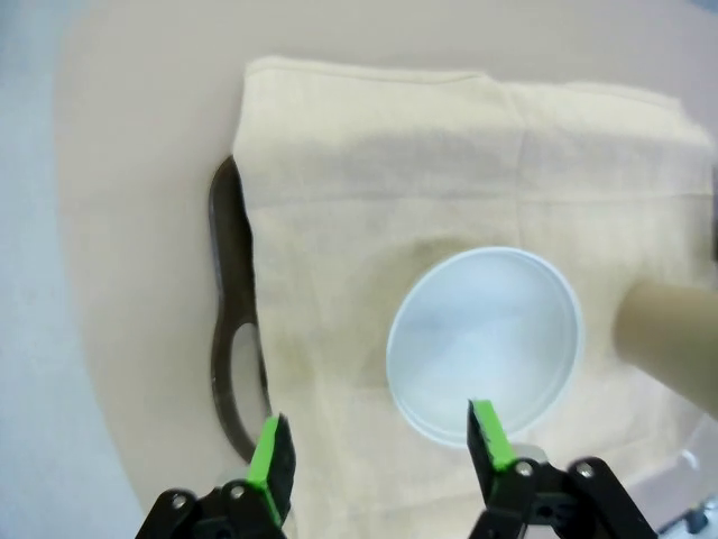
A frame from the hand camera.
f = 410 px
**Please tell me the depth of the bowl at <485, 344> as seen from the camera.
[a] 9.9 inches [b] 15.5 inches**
a

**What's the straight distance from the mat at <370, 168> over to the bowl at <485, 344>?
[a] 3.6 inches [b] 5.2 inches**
b

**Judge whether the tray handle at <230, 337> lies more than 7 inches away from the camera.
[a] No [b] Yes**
b

